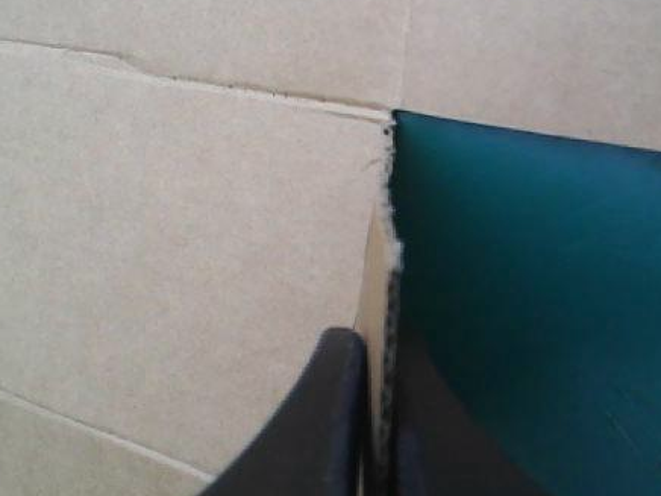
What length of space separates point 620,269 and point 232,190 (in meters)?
0.098

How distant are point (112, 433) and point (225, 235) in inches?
3.05

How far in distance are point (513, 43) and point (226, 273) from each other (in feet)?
0.316

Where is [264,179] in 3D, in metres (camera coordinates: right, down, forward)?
(-0.017, -0.017, 0.191)

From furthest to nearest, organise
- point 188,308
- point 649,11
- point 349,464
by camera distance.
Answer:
point 188,308 > point 649,11 > point 349,464

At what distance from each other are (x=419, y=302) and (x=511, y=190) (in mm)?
35

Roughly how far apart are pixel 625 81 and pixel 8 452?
0.740 feet

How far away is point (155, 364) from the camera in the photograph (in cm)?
22.2

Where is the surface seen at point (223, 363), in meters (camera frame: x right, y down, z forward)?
(-0.029, 0.031, 0.209)

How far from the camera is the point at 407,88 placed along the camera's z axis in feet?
0.547

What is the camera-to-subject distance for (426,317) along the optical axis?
174 mm

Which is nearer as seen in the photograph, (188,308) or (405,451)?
(405,451)

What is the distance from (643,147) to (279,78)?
0.086 meters

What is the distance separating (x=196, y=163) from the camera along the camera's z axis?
20.1cm

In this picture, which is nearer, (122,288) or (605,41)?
(605,41)

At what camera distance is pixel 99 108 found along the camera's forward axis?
214mm

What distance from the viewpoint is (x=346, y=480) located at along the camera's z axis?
81 millimetres

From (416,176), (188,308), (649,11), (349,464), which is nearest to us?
(349,464)

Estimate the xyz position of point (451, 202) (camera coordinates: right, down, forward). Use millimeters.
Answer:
(27, -10, 166)

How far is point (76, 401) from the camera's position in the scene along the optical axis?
0.241 metres

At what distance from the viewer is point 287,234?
0.191 metres

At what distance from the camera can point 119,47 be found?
0.676 feet

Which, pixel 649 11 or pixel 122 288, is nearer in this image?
pixel 649 11
